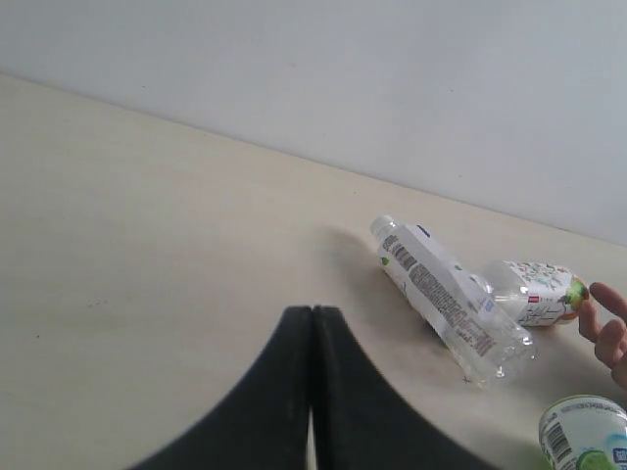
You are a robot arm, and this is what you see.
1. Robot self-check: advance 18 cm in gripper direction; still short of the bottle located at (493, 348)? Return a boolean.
True
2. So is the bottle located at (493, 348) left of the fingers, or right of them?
right
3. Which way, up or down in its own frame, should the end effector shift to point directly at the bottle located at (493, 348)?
Down
